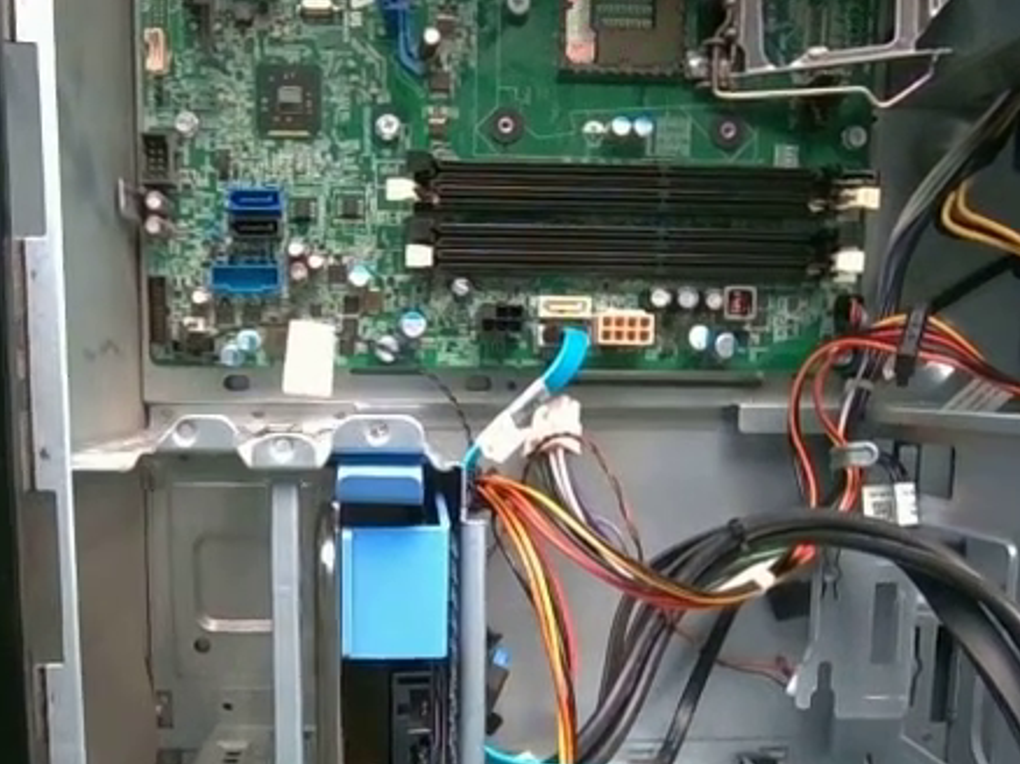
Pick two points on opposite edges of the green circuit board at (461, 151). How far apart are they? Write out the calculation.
Real size ~ 24.3 cm
Endpoints: (143, 151), (867, 151)
Size in pixels = 867 - 143 = 724 px
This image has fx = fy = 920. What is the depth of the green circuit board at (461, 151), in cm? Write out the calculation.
Depth = focal length * real size / size in pixels = 920 * 24.3 / 724 = 30.9 cm
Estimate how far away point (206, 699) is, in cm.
34.3
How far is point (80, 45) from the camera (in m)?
0.250
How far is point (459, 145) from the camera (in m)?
0.308
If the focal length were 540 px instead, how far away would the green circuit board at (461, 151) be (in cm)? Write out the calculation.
Depth = focal length * real size / size in pixels = 540 * 24.3 / 724 = 18.1 cm
